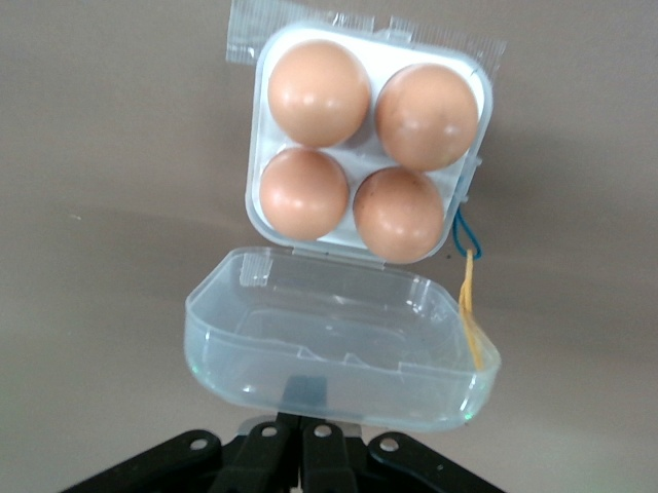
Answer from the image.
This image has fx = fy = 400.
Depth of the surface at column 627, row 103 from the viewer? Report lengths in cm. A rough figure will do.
Around 20 cm.
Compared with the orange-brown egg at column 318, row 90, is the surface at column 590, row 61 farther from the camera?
Yes.
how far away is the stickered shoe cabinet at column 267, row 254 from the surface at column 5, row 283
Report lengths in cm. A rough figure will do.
Not in view.
